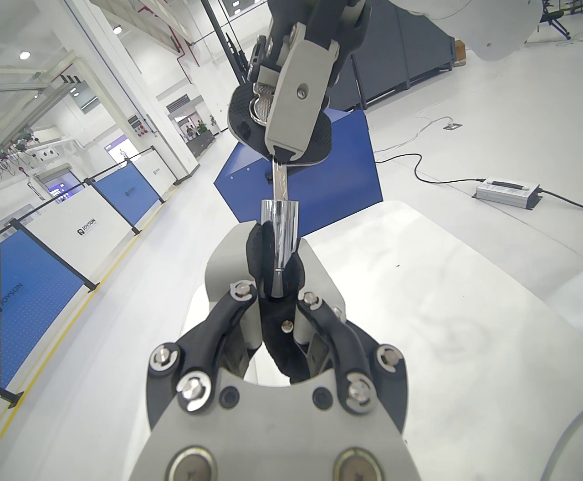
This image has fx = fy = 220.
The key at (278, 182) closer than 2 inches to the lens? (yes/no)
no
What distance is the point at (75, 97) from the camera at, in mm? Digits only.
4666
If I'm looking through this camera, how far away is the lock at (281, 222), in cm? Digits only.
12
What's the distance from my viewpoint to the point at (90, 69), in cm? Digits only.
392
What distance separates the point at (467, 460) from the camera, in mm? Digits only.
180
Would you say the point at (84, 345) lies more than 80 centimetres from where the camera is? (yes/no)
yes
